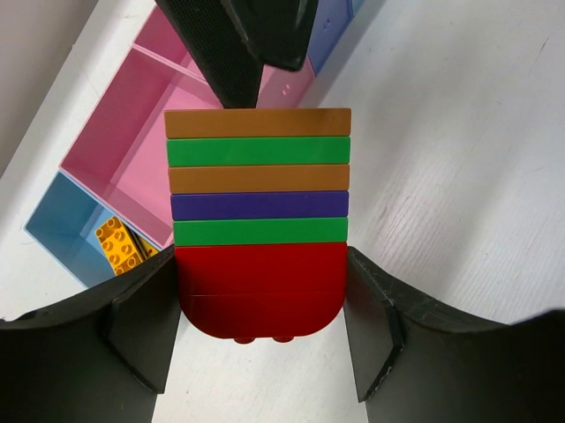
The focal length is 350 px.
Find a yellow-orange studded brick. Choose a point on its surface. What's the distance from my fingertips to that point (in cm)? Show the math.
Where the fingertips would meet: at (263, 253), depth: about 14.9 cm
Yellow-orange studded brick: at (119, 248), depth: about 33.7 cm
Forward = object depth - fingertip depth = 33.7 - 14.9 = 18.8 cm
Right of the fingertips: about -14.7 cm
Down from the fingertips: about 1.6 cm
Total distance = sqrt(forward^2 + right^2 + down^2) = sqrt(18.8^2 + (-14.7)^2 + 1.6^2) = 23.9 cm
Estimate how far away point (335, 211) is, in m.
0.124
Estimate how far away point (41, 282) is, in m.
0.434
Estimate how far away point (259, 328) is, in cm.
13.3
